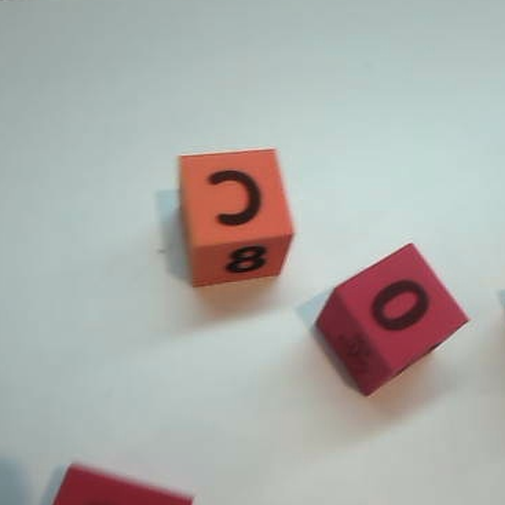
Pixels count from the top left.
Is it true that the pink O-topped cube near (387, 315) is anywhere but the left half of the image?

yes

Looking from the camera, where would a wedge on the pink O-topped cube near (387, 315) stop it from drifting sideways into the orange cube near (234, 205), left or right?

left

